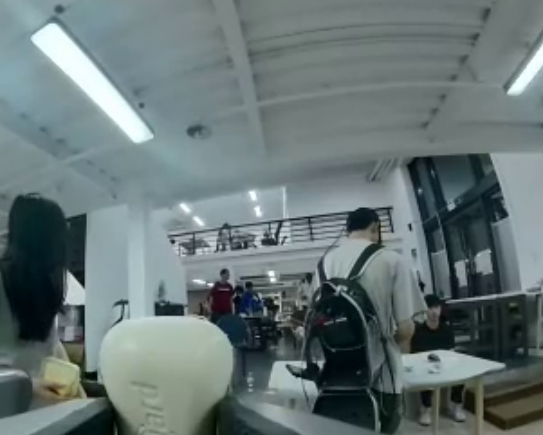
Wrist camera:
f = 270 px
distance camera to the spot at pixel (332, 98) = 270 cm
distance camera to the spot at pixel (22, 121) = 178 cm
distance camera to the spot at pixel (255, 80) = 230 cm
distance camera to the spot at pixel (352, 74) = 242 cm
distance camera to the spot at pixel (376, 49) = 217 cm
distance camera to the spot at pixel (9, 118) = 164 cm
